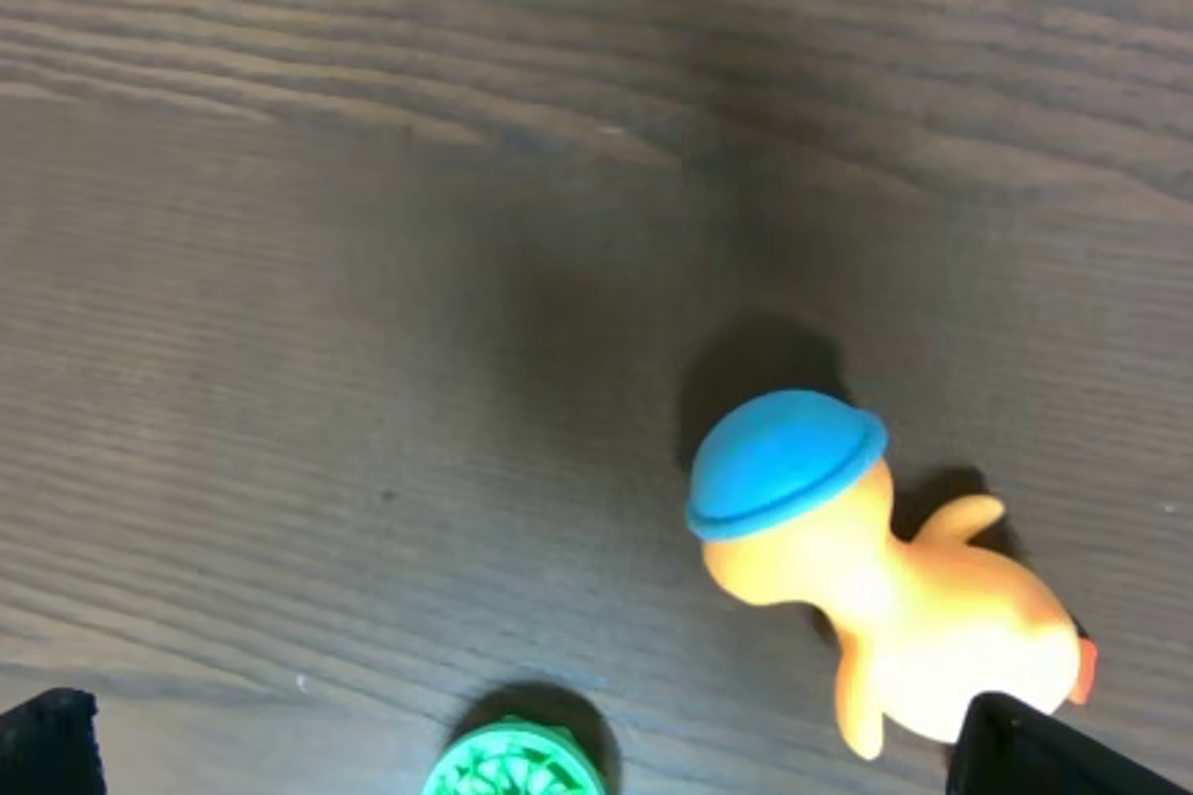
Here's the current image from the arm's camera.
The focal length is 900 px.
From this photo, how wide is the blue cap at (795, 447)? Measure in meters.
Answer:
0.03 m
